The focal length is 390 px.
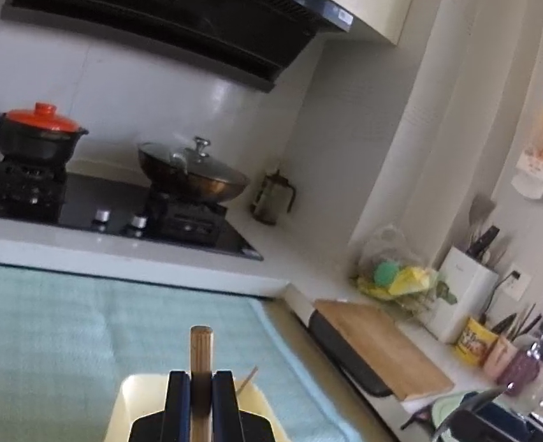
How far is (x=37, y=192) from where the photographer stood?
79.8 cm

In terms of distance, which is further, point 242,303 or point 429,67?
point 429,67

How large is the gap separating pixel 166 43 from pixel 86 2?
267mm

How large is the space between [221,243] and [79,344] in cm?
53.5

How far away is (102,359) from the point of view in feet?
1.70

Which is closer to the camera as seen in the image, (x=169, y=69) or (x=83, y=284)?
(x=83, y=284)

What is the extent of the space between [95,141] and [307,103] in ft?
2.48

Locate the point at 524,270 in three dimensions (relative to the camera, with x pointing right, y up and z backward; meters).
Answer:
(0.758, -0.109, -0.989)

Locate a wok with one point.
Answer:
(194, 173)

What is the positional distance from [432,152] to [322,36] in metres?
0.58

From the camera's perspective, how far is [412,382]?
2.230ft

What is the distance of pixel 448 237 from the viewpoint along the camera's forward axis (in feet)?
3.56

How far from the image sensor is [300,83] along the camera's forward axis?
1424 millimetres

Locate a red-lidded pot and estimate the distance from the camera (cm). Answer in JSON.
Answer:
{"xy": [38, 135], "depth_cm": 76.1}

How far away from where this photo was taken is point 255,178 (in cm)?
148.0

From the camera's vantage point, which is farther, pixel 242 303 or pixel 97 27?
pixel 97 27

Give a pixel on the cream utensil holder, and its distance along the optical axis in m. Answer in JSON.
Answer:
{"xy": [130, 403], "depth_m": 0.329}

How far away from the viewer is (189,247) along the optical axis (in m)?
0.90

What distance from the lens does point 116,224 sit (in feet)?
2.79

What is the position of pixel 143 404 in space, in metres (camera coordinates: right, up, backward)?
(-0.125, -0.184, -0.350)
